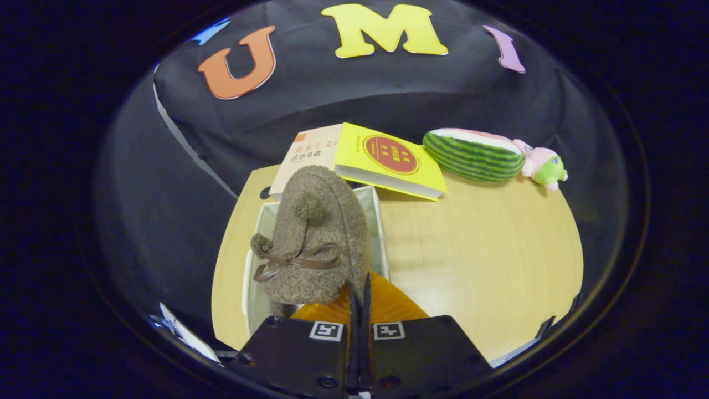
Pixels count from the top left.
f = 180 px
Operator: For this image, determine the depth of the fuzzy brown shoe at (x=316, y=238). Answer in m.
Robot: 0.112 m
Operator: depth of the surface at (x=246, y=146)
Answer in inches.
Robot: 23.7 in
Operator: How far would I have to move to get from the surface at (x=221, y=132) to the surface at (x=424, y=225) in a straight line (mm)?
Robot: 838 mm
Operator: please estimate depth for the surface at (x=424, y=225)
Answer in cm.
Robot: 37.2 cm
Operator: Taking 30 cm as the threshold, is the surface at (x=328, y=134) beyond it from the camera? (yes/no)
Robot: yes
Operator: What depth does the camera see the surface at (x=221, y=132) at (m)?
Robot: 0.521 m
